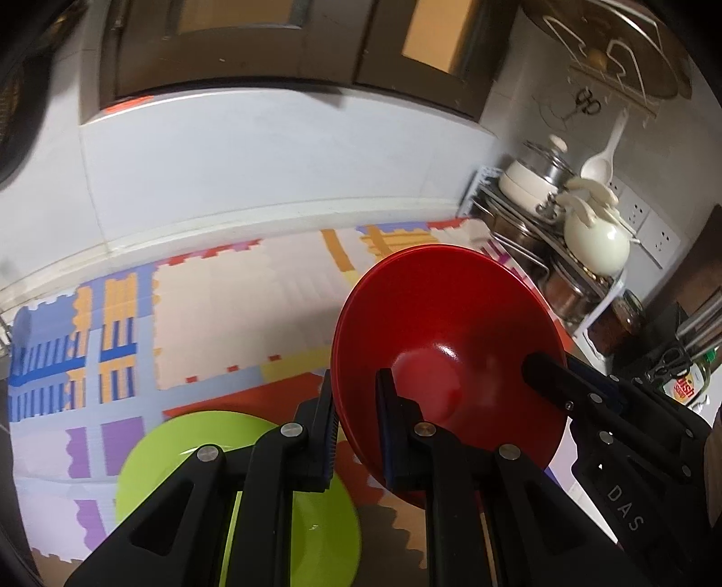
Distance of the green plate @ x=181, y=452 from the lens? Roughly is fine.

about 7 in

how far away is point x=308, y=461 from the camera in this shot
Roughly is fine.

about 3 in

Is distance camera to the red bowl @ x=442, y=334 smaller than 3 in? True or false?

false

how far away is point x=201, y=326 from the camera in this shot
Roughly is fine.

about 12 in

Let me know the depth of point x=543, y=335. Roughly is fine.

about 5 in

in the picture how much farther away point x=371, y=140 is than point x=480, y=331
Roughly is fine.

about 10 in

